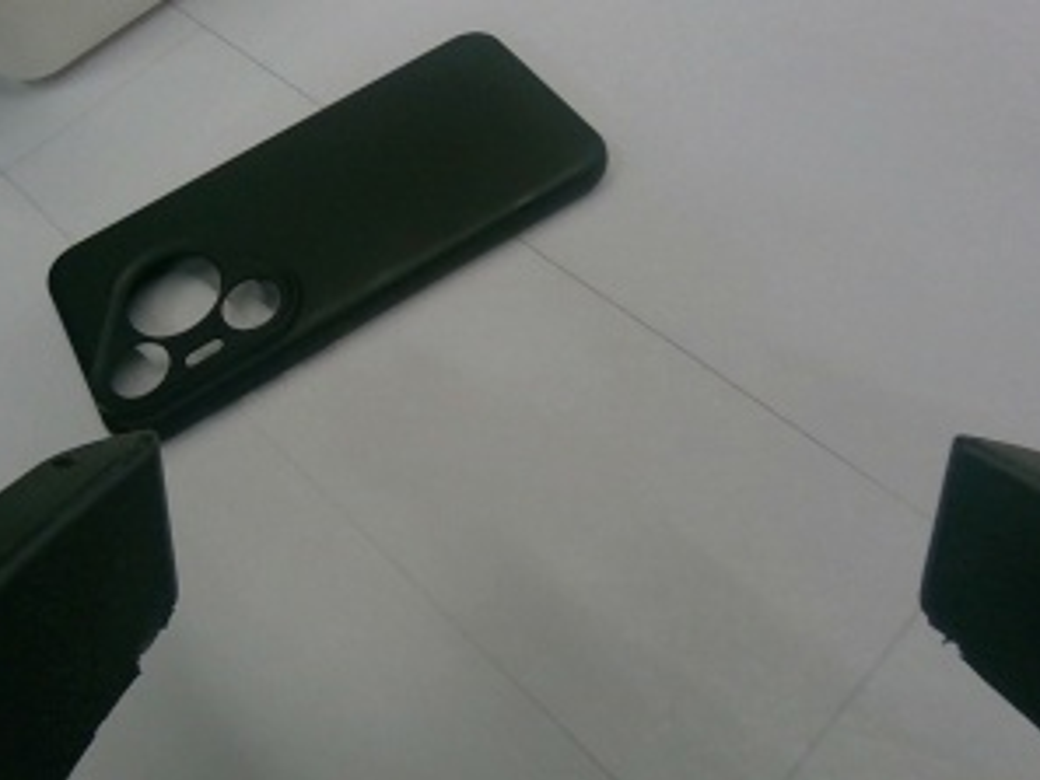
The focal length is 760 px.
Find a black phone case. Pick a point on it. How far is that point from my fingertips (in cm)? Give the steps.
Where the fingertips would meet: pixel (534, 477), depth ≈ 11.2 cm
Black phone case: pixel (453, 152), depth ≈ 23.0 cm
Ahead = object depth - fingertip depth = 23.0 - 11.2 = 11.8 cm
Right of the fingertips ≈ -1.5 cm
Down from the fingertips ≈ -9.0 cm
Straight-line distance = √(ahead² + right² + down²) = √(11.8² + (-1.5)² + (-9.0)²) = 14.9 cm
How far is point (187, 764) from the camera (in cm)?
17.5
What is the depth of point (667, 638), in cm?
17.3
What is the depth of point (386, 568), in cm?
18.8
